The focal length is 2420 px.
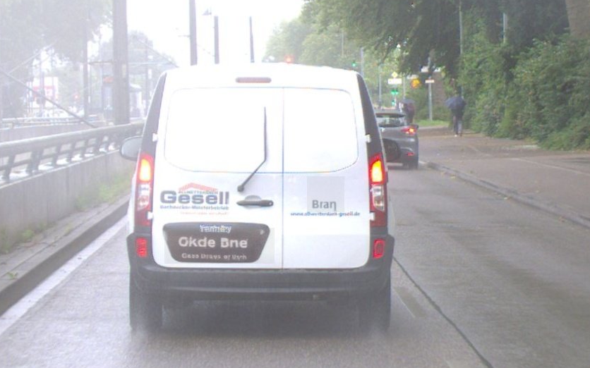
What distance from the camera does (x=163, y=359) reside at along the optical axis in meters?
15.0

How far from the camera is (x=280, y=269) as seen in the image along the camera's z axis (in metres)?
15.0

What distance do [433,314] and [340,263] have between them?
2.56 metres

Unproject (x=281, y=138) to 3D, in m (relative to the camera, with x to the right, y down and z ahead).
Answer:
(-0.08, -0.28, 15.05)

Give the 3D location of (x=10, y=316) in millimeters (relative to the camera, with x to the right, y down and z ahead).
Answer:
(-1944, 903, 16576)

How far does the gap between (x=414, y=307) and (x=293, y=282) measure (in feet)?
11.8

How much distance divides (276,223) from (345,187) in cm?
48

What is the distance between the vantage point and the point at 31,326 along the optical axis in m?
14.9

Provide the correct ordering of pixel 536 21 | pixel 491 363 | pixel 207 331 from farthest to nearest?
1. pixel 536 21
2. pixel 207 331
3. pixel 491 363

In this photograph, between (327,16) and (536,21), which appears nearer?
(327,16)

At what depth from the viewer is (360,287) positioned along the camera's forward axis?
49.4ft

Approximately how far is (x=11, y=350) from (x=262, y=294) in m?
1.58

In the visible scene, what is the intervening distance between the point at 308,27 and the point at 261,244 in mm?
1376

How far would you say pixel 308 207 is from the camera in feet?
49.3

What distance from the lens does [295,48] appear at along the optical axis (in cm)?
1503

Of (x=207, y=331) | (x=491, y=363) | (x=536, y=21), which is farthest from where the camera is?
(x=536, y=21)

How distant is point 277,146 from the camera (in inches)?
592

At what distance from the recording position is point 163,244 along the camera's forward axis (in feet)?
49.4

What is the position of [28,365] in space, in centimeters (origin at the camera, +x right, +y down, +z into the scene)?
(-153, 103, 1389)

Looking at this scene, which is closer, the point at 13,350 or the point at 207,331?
the point at 13,350

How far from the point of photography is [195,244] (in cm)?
1495

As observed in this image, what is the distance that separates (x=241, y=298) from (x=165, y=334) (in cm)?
53
